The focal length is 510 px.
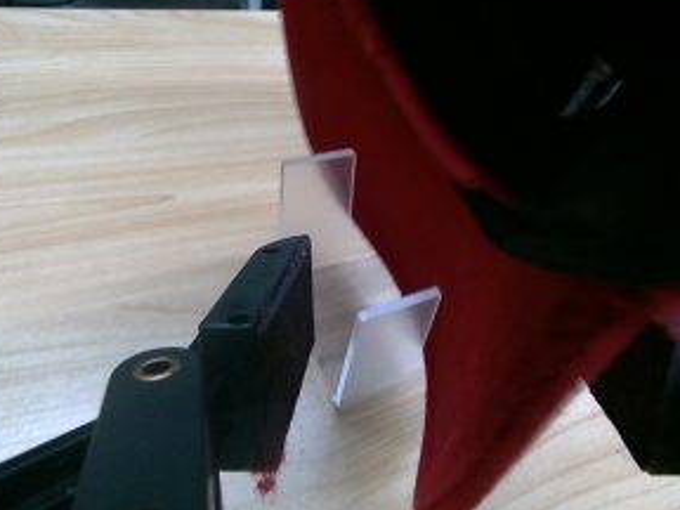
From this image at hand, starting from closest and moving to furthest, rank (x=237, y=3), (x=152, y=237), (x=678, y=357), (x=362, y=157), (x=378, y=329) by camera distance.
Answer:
1. (x=678, y=357)
2. (x=378, y=329)
3. (x=362, y=157)
4. (x=152, y=237)
5. (x=237, y=3)

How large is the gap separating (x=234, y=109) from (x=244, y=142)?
29 millimetres

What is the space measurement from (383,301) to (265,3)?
150.4 cm

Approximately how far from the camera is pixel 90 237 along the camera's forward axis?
230 millimetres

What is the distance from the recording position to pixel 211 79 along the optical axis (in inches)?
12.30

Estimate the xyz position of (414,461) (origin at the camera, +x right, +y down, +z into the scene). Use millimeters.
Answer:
(27, 75, 184)

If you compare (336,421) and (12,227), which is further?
(12,227)

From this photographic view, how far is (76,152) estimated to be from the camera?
0.857ft

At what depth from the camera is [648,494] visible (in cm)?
18.4

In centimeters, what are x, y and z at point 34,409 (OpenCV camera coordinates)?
(-10.3, 5.2, 18.3)

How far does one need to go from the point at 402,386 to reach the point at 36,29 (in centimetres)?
30.2

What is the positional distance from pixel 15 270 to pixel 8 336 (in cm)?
3.1

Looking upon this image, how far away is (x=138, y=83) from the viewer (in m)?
0.30

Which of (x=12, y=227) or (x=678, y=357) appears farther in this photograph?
(x=12, y=227)

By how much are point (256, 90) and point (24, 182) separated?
13.2 centimetres

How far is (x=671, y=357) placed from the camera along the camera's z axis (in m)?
0.07

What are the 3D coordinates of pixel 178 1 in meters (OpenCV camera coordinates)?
(-0.474, -0.754, 1.551)

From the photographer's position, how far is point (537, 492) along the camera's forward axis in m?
0.18

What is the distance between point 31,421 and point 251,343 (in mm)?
147

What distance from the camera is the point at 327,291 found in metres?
0.23

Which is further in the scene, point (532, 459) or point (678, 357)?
point (532, 459)

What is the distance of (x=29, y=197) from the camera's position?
24.0 centimetres

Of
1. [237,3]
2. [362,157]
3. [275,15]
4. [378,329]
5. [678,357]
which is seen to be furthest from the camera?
[237,3]
